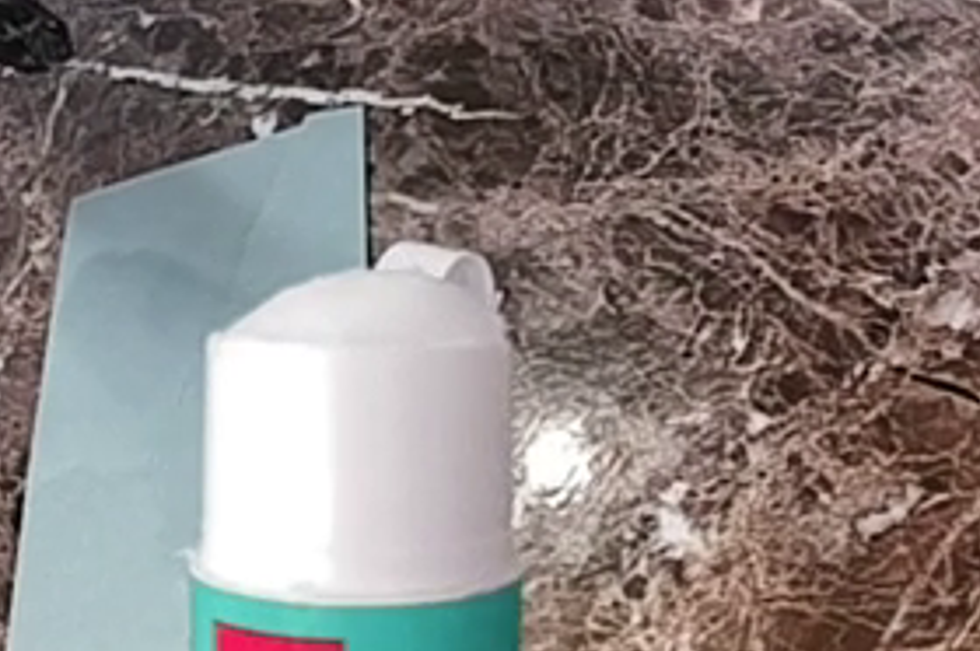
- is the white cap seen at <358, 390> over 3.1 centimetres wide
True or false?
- False.
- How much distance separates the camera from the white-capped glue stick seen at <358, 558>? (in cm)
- 7.1 centimetres.
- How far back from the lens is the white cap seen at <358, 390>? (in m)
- That's 0.073 metres.
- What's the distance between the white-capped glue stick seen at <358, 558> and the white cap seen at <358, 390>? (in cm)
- I get 1.0 centimetres.
